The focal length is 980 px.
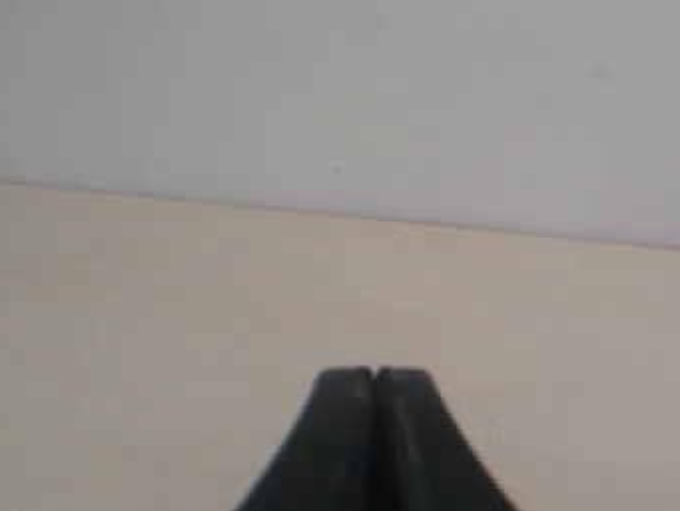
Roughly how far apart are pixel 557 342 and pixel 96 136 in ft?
1.12

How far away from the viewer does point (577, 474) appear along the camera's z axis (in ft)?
1.53

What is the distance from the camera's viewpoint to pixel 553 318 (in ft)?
1.94

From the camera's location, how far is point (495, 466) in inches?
18.40

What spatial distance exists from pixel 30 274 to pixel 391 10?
27.3cm

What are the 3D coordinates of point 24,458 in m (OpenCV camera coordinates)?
(-0.139, 0.089, 0.452)

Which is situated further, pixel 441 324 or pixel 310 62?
pixel 310 62

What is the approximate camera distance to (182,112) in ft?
2.19

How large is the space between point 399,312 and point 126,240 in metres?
0.19

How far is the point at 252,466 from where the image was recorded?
1.497 ft

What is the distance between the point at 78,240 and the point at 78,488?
234mm

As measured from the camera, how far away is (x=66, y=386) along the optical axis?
0.50 meters

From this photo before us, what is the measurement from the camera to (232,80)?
0.65 meters

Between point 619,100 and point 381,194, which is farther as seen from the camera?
point 381,194

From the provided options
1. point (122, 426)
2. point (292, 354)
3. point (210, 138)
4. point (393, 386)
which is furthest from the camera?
point (210, 138)

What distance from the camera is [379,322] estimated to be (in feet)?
1.88

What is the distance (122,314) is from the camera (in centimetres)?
56.2

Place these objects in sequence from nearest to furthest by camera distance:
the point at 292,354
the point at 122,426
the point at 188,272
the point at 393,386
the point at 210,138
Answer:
the point at 393,386, the point at 122,426, the point at 292,354, the point at 188,272, the point at 210,138

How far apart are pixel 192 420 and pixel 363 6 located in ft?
0.93

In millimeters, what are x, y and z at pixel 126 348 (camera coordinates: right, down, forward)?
(-113, 49, 532)

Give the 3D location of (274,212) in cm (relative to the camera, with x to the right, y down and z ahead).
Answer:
(-4.6, -3.0, 69.4)

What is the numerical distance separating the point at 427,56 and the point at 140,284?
0.755ft

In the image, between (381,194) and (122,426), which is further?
(381,194)
